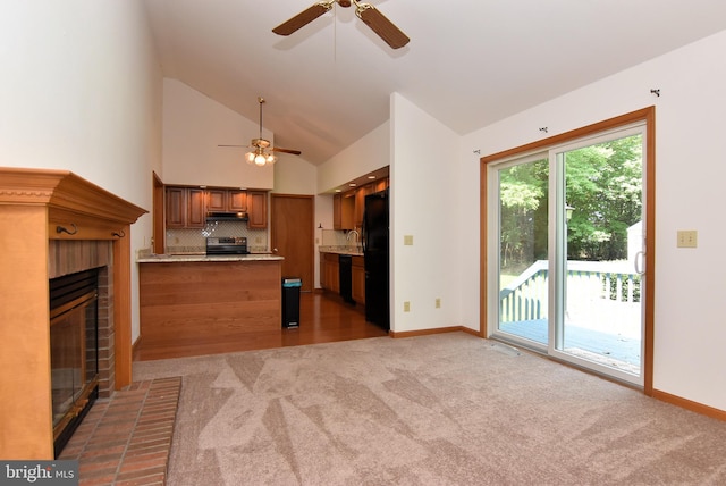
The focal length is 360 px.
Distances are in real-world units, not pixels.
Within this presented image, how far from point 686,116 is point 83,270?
154 inches

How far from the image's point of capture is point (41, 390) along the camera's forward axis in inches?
54.6

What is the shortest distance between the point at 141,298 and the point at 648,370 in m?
4.71

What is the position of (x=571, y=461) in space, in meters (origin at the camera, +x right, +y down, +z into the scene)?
(1.05, 1.10, 1.82)

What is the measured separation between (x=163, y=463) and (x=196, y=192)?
5.45m

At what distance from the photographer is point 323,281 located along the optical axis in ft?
25.3

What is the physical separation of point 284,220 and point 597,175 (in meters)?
5.89

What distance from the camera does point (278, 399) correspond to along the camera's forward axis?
2541 millimetres

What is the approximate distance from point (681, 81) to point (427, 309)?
3045mm

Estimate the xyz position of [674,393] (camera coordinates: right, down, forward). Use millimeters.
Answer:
(2153, 1039, 2498)

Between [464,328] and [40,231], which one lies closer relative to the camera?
[40,231]

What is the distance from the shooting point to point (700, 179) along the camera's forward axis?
2375 mm

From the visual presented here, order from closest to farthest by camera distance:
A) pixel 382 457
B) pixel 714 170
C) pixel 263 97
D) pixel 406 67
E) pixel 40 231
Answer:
pixel 40 231 → pixel 382 457 → pixel 714 170 → pixel 406 67 → pixel 263 97

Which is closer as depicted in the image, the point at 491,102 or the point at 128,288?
the point at 128,288

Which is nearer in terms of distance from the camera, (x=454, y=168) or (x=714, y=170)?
(x=714, y=170)

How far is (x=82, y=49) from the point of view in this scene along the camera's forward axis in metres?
2.19

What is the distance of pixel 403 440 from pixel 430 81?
3325mm

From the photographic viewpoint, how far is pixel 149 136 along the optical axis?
15.1 ft

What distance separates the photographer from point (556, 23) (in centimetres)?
263

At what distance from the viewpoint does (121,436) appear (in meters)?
1.95

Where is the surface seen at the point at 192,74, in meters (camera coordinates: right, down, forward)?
(-2.61, -2.58, 5.53)

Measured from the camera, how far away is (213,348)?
3.75 m

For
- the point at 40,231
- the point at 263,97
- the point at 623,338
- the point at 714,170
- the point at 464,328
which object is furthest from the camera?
the point at 263,97
